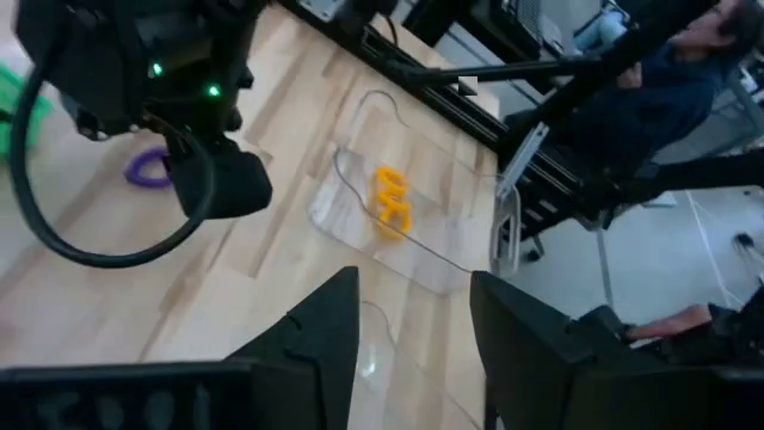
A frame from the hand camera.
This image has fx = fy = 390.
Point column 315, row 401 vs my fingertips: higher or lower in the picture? lower
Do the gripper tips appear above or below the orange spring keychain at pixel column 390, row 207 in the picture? below
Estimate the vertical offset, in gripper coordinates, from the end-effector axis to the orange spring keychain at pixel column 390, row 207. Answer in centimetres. down by 11.2 centimetres
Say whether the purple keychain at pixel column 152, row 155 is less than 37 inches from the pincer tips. yes
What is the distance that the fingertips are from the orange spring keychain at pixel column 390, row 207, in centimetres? approximately 42.7 centimetres
